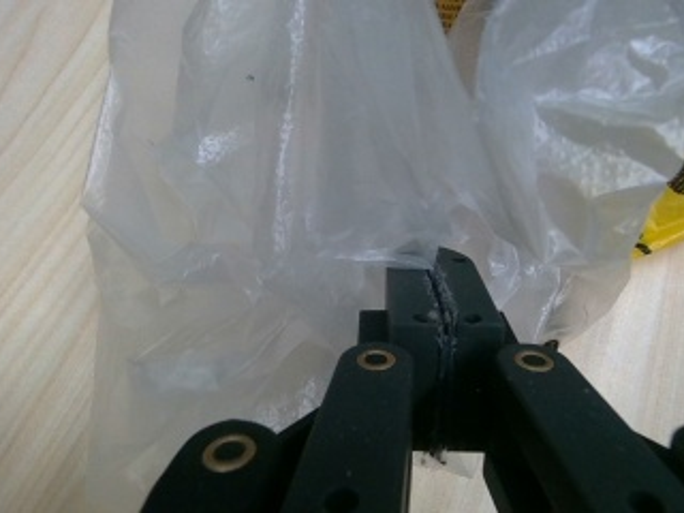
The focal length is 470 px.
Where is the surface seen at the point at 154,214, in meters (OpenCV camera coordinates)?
(-0.067, -0.015, 0.173)

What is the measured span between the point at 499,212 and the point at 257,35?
0.366ft

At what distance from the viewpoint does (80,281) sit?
0.168m

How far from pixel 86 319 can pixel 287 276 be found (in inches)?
2.81

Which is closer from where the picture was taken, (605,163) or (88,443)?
(605,163)

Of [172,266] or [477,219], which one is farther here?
[172,266]

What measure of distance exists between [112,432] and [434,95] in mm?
145

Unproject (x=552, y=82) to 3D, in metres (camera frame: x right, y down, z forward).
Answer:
(0.060, -0.050, 0.126)

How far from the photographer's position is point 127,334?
0.161m

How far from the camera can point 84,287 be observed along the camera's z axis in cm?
16.7

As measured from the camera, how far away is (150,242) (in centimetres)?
17.0

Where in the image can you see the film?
[306, 161]

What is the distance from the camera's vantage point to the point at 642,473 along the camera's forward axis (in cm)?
4.7

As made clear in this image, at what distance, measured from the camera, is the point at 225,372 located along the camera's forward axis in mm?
151

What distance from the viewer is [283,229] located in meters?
0.153

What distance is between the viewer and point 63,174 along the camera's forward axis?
181 millimetres

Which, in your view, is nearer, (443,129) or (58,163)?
(443,129)

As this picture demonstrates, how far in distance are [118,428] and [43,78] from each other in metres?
0.139
